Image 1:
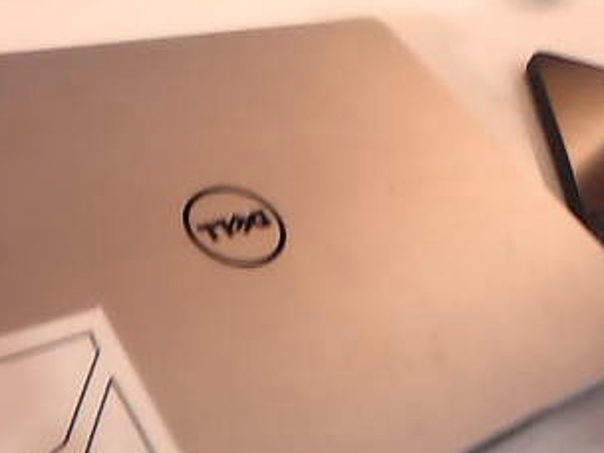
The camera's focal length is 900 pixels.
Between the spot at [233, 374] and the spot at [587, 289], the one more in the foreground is the spot at [233, 374].
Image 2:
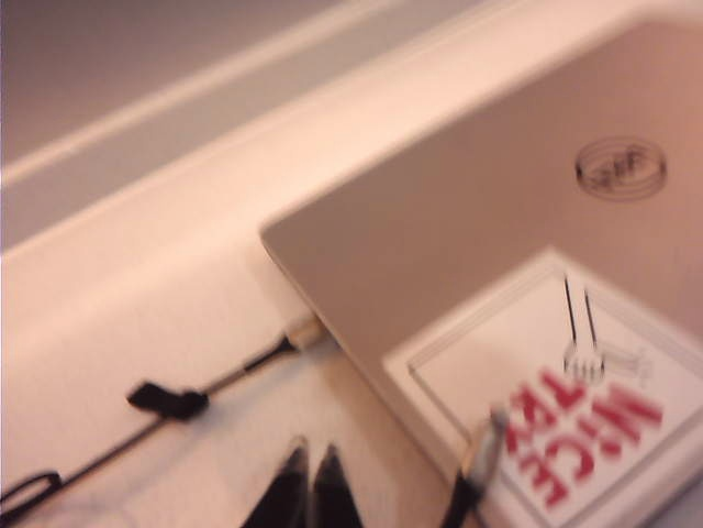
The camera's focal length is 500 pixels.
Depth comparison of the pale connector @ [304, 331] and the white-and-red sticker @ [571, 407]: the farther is the pale connector.
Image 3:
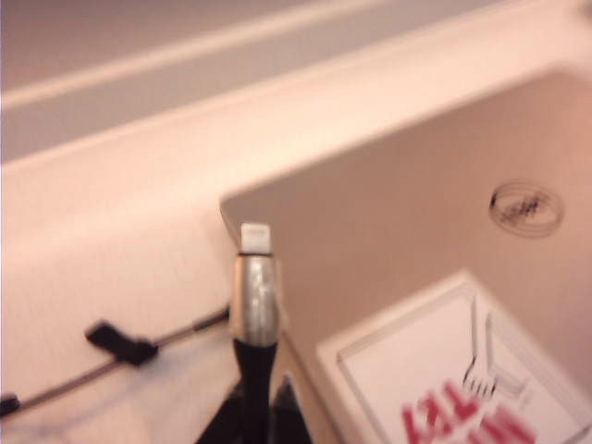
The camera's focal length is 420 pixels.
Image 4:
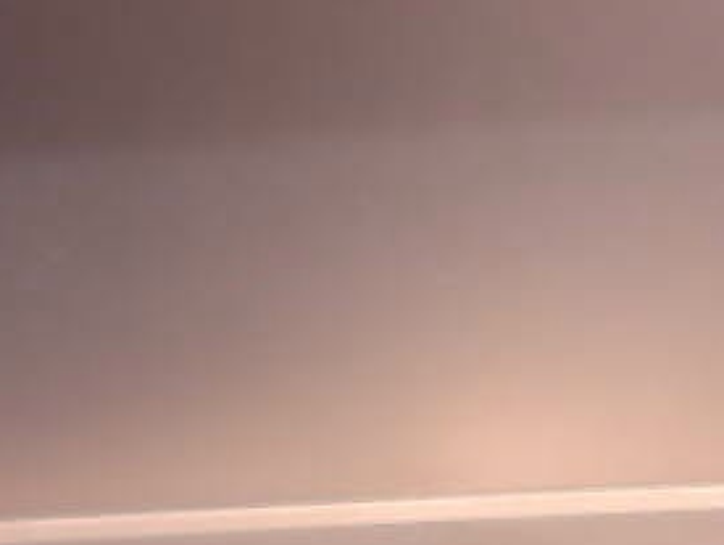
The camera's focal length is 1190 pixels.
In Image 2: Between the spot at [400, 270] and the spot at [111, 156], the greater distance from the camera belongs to the spot at [111, 156].
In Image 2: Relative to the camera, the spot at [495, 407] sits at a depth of 7 in.
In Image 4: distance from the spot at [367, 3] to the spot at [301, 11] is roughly 1 in
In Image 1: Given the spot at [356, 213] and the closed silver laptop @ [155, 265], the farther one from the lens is the spot at [356, 213].
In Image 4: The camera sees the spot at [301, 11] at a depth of 20 in.
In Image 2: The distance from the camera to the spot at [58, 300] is 13 in.
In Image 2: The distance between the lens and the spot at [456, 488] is 6 in.
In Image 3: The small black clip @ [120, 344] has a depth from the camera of 9 in.
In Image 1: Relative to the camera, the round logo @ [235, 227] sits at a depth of 13 in.
